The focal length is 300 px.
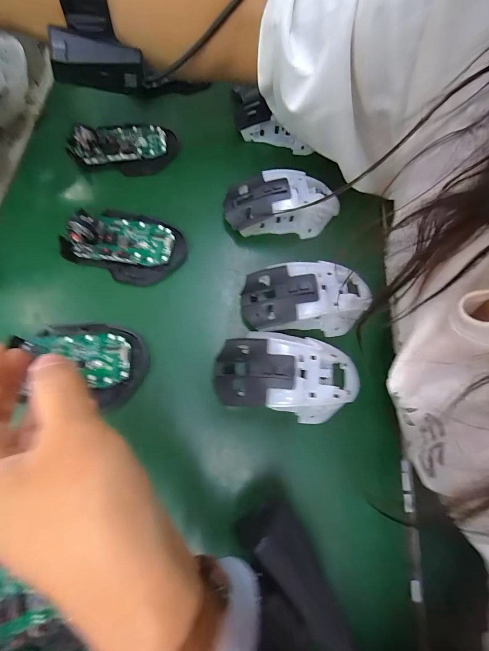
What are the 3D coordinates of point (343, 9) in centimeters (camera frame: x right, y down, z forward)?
(6.7, -21.5, 20.1)

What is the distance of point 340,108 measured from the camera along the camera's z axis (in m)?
0.23

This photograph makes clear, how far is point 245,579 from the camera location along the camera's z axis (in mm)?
127

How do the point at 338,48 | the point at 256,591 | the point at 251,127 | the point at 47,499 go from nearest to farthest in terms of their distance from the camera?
the point at 47,499
the point at 256,591
the point at 338,48
the point at 251,127

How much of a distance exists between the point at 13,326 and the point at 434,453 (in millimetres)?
443

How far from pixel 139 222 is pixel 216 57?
0.16 metres

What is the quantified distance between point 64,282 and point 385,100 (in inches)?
15.28

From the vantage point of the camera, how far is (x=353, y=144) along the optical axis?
9.99 inches

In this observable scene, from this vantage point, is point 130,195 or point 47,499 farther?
point 130,195

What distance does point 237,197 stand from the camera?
286 mm

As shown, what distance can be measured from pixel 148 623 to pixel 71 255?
0.920 ft

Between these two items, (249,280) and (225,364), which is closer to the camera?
(225,364)

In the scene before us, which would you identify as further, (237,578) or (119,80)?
(119,80)

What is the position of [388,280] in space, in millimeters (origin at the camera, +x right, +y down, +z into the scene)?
(142, -46, 296)

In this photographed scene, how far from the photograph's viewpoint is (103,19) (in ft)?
0.77

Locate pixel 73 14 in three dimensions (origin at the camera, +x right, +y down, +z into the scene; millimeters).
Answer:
(-136, -247, 231)

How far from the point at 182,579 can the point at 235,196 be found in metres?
0.29

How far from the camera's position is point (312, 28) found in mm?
214

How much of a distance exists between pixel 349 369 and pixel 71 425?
203mm

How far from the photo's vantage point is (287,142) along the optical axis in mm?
333

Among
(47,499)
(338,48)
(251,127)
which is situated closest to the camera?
(47,499)

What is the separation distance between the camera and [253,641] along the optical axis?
0.349ft

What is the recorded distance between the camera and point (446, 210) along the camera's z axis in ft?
0.49
